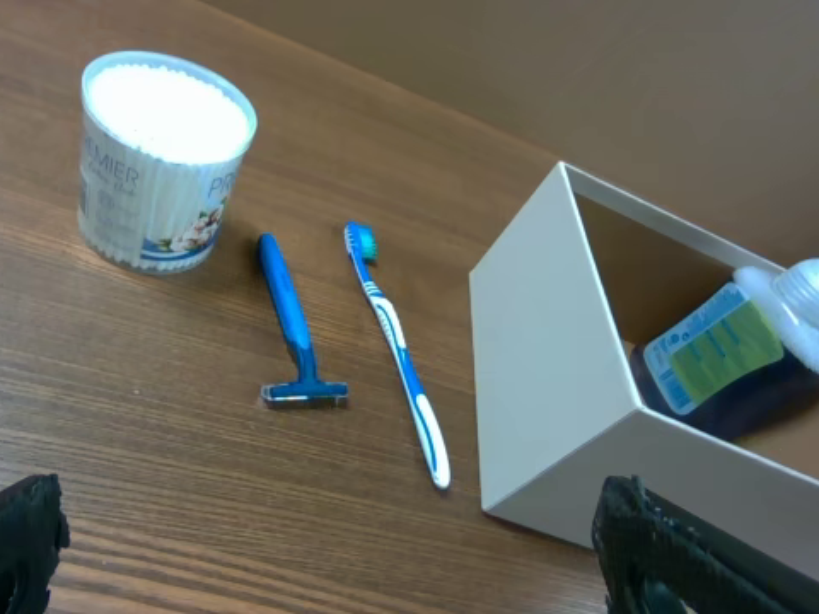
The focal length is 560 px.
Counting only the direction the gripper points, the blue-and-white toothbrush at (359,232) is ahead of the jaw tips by 28.1cm.
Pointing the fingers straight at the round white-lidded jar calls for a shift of 7.4cm left and 3.9cm up.
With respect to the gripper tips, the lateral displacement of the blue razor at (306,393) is 1.3cm left.
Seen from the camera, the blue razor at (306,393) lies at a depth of 26.8cm.
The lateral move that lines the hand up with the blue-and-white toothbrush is 1.7cm right.
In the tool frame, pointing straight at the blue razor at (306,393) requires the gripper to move down.
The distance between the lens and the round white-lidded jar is 25.2cm.
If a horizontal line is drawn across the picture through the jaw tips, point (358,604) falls below it.
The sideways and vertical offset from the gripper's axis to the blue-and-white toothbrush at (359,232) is 1.7cm right and 4.4cm down.
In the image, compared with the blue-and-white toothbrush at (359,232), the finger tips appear lower.
